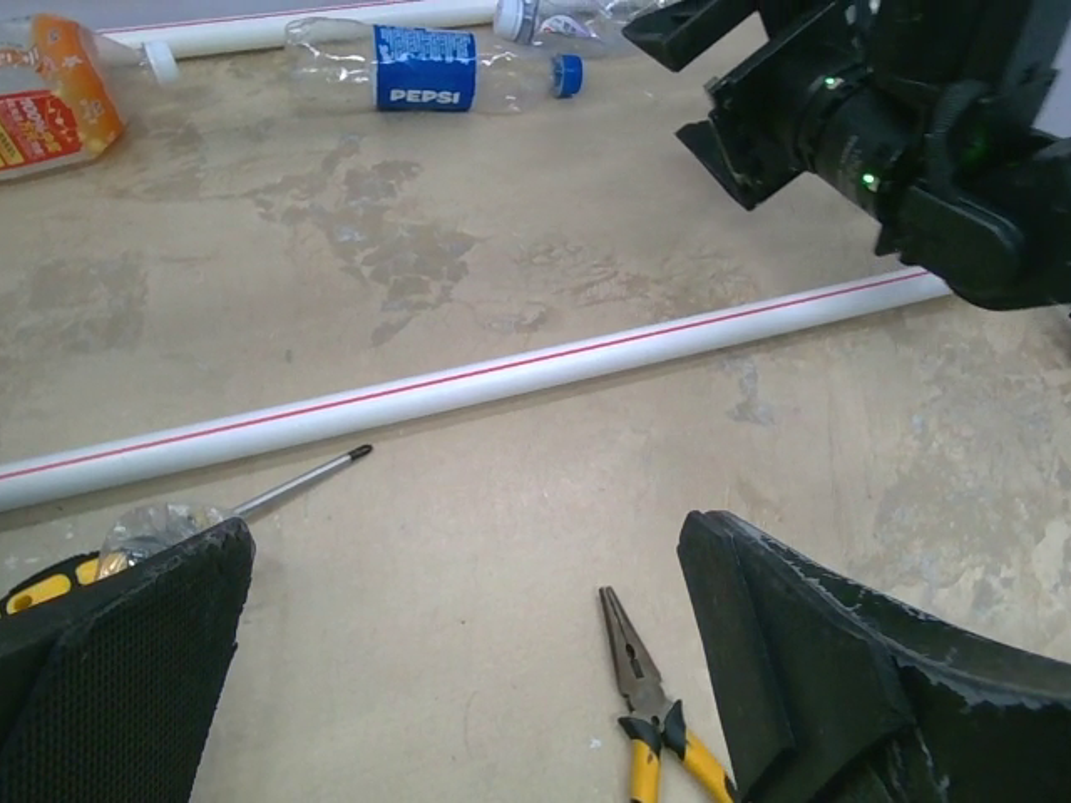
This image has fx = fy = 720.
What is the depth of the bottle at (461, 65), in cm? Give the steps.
True size ≈ 22.8 cm
Edges: (293, 63), (582, 68)
Size in pixels = √((582 - 293)² + (68 - 63)²) = 289 px
Distance from the camera = focal length · true size / size in pixels = 720 · 22.8 / 289 = 56.8 cm
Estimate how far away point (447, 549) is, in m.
0.41
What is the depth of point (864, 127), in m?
0.34
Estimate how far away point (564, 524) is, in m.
0.42
